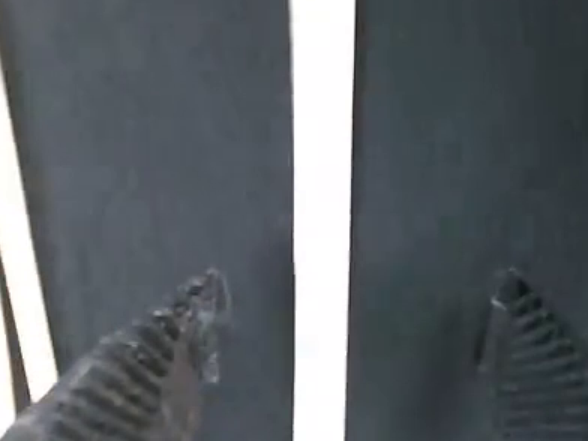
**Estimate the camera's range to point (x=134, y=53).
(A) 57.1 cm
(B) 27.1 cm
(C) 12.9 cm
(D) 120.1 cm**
(C)

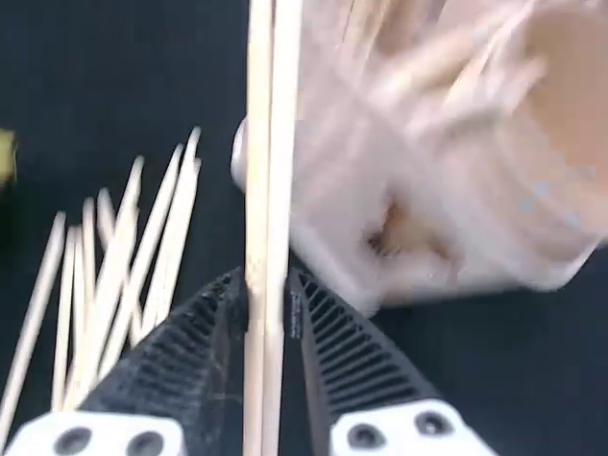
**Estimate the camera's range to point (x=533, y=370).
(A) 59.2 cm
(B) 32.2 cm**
(B)

